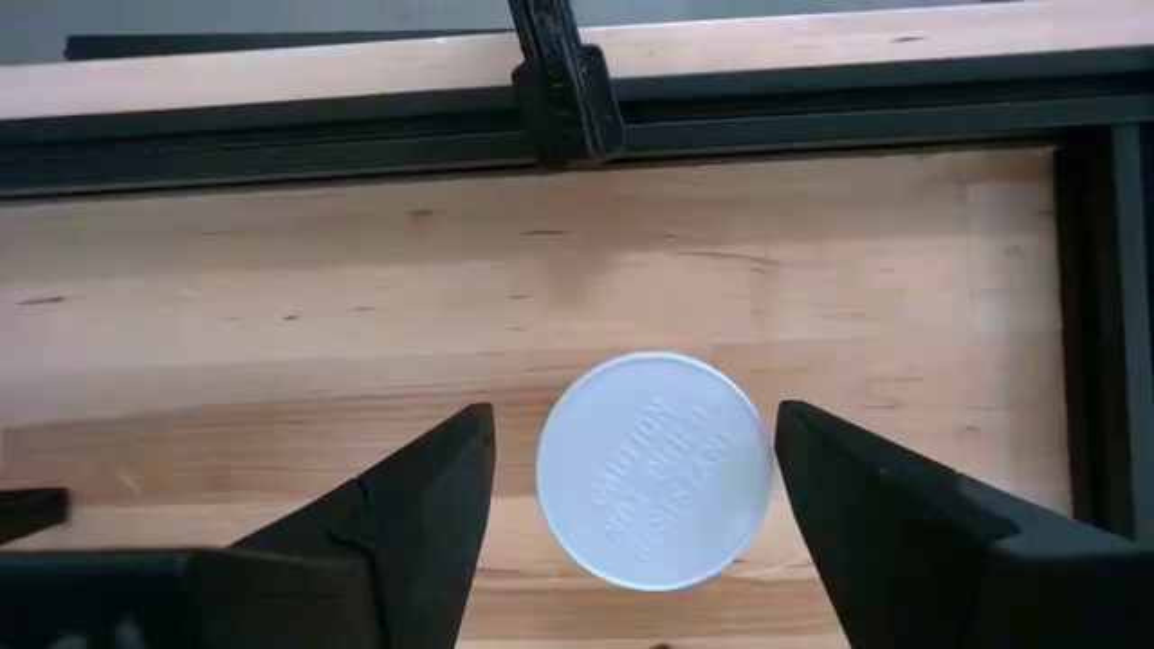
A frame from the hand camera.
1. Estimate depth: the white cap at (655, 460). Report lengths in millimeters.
About 110 mm from the camera.
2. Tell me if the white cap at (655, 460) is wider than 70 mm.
No.
